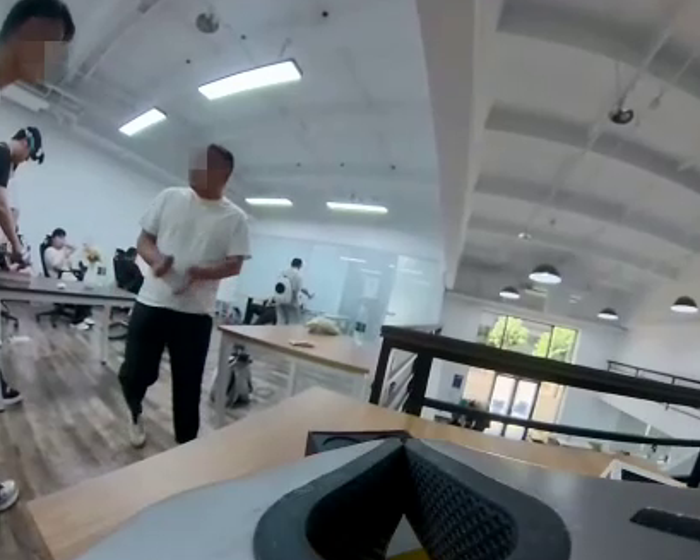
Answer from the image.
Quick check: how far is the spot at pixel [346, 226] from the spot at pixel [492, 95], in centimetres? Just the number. 404.3
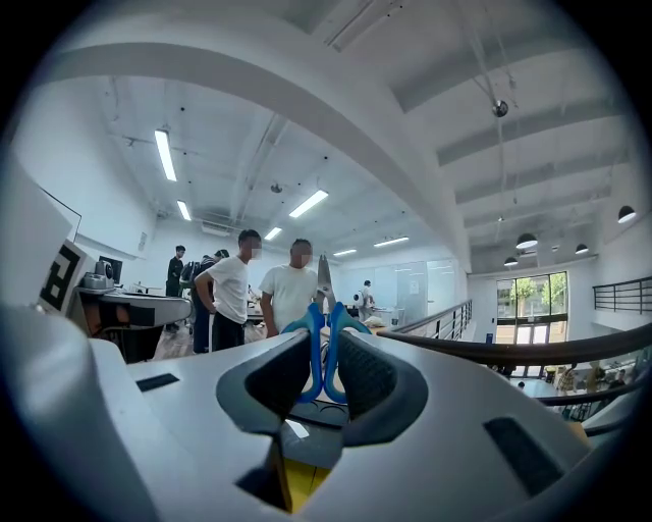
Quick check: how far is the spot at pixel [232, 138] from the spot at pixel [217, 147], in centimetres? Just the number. 42.1
